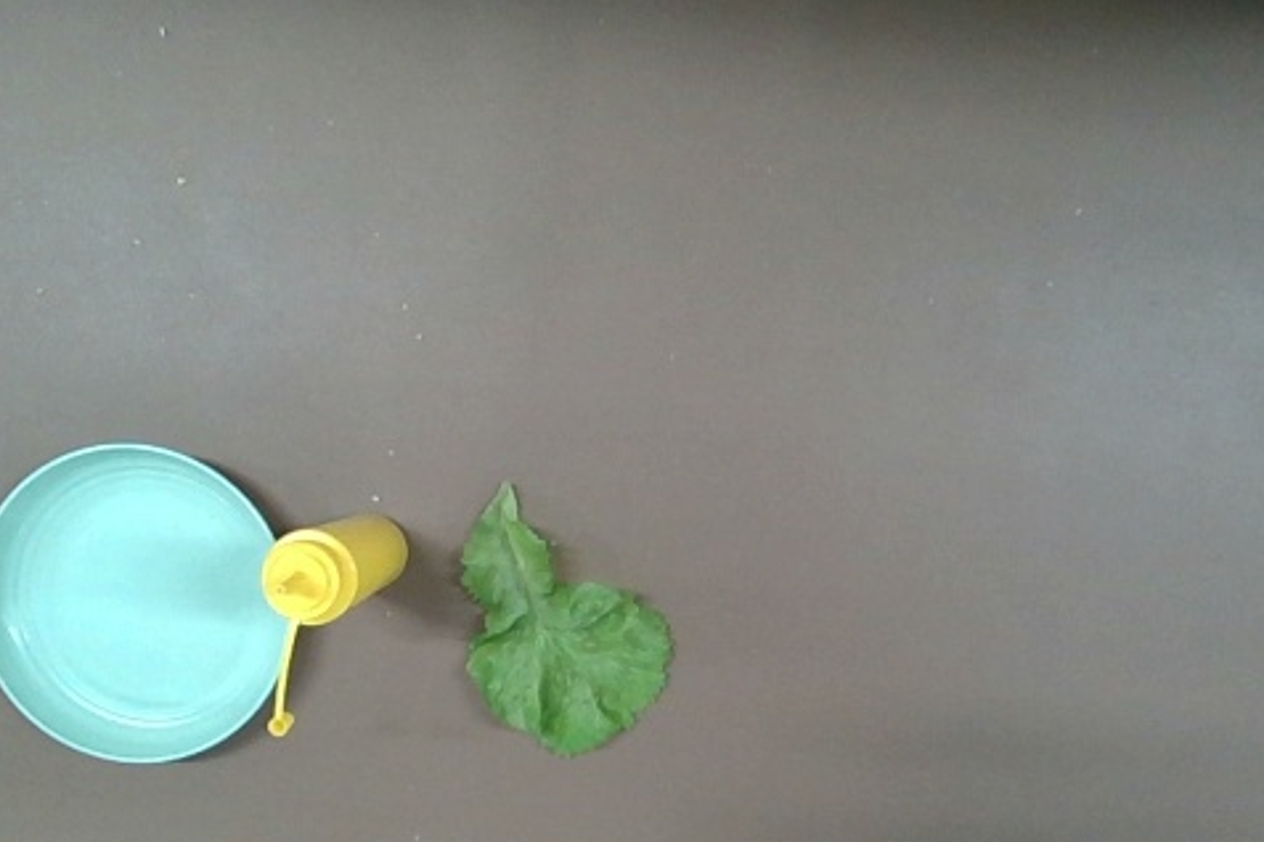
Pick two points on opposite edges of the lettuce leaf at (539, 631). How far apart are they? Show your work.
Physical size ≈ 14.3 cm
Opposite edges: (464, 567), (637, 716)
Apparent size = √((637 − 464)² + (716 − 567)²) = 228 px
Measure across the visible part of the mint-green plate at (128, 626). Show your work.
Physical size ≈ 19.7 cm
Opposite edges: (128, 446), (128, 761)
Apparent size = 761 − 446 = 315 px
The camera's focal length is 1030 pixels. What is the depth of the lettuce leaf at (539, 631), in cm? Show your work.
Depth = focal length × physical size ÷ apparent size = 1030 × 14.3 ÷ 228 = 64.6 cm
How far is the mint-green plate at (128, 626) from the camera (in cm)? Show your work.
Depth = focal length × physical size ÷ apparent size = 1030 × 19.7 ÷ 315 = 64.4 cm
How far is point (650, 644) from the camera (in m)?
0.640
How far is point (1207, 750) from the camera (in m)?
0.643
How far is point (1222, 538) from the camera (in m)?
0.630
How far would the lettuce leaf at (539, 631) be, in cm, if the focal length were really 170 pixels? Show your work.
Depth = focal length × physical size ÷ apparent size = 170 × 14.3 ÷ 228 = 10.7 cm
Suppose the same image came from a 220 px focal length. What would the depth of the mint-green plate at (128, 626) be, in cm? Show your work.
Depth = focal length × physical size ÷ apparent size = 220 × 19.7 ÷ 315 = 13.8 cm
